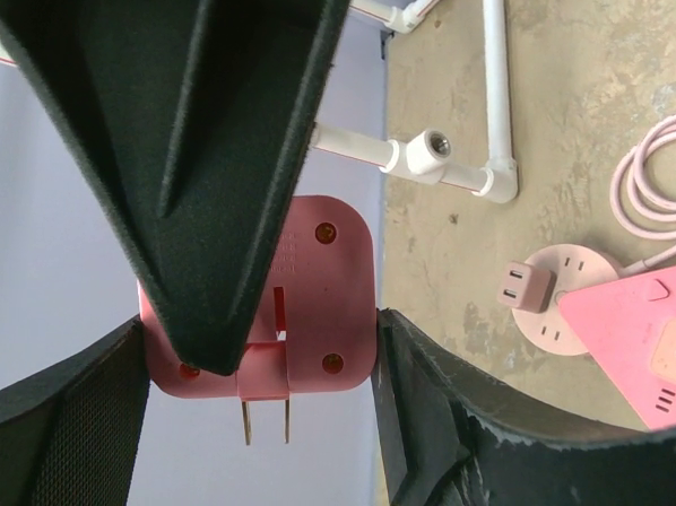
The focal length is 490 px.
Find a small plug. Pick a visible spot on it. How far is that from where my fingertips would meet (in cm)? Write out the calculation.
Where the fingertips would meet: pixel (270, 319), depth ≈ 14.8 cm
Small plug: pixel (523, 294), depth ≈ 41.8 cm
Forward = object depth - fingertip depth = 41.8 - 14.8 = 27.0 cm
Right of the fingertips ≈ 20.4 cm
Down from the fingertips ≈ 2.3 cm
Distance = √(forward² + right² + down²) = √(27.0² + 20.4² + 2.3²) = 33.9 cm
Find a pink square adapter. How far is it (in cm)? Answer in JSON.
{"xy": [311, 342], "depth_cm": 13.0}
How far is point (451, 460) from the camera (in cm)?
8.8
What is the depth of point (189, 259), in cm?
10.0
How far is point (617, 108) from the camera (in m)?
0.459
